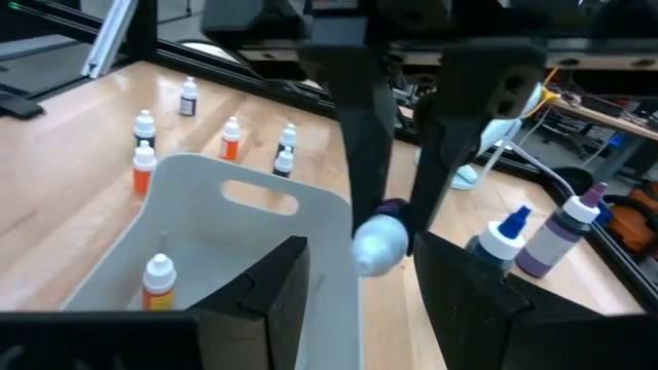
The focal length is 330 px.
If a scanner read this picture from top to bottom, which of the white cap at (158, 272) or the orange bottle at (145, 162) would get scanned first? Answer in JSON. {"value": "the orange bottle"}
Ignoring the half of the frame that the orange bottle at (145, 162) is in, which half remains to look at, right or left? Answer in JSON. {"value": "right"}
